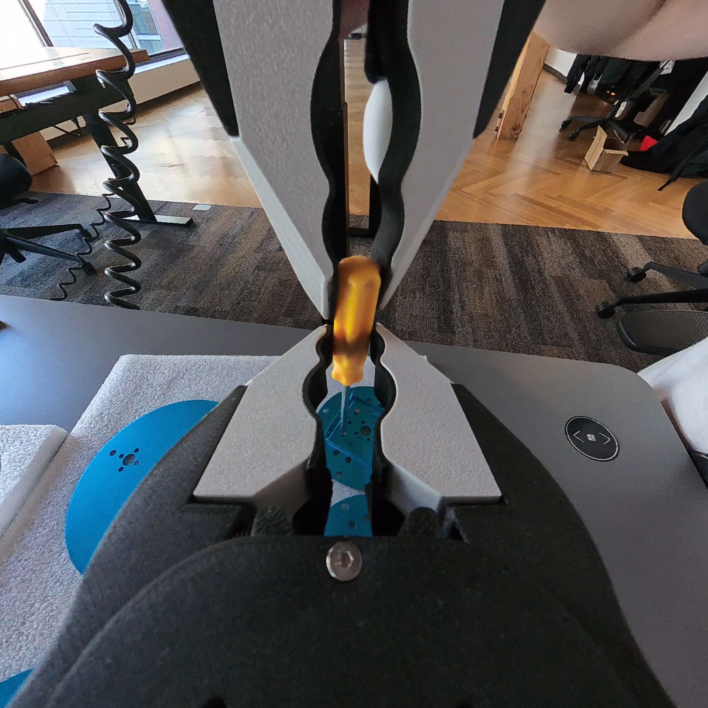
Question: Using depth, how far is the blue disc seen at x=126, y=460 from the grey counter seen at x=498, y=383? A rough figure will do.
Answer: roughly 11 in

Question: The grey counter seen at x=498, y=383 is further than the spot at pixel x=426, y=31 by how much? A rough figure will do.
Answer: roughly 7 in

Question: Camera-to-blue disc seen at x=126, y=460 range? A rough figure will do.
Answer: roughly 8 in

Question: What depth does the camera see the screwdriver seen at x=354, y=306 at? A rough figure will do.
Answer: roughly 4 in

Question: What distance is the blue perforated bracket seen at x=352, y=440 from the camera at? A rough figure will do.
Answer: roughly 8 in

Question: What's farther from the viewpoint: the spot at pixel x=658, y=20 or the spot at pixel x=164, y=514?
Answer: the spot at pixel x=658, y=20

